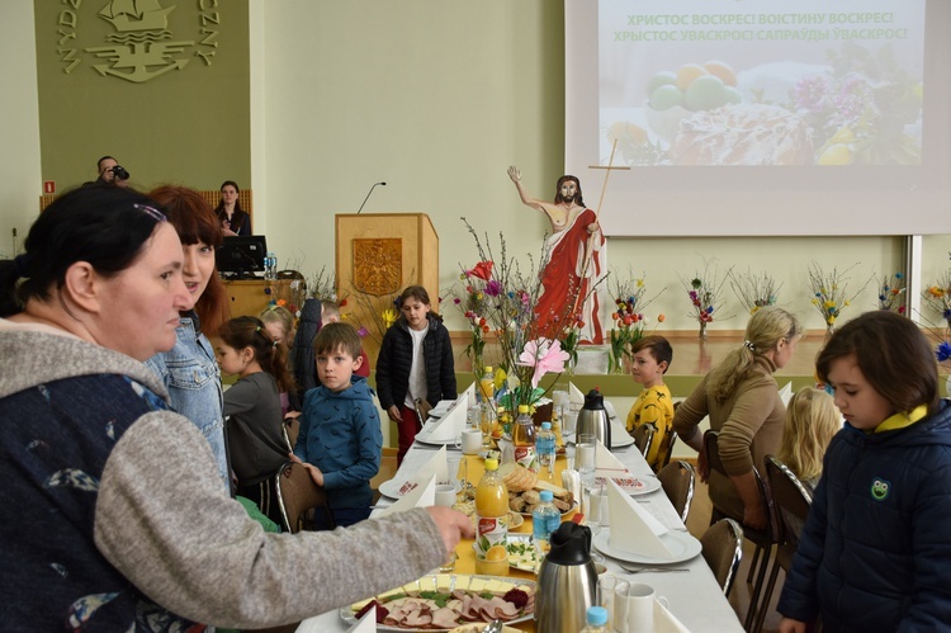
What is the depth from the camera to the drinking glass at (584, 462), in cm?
243.2
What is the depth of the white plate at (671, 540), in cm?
181.9
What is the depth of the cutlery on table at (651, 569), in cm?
172.2
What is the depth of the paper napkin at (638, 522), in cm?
179.4
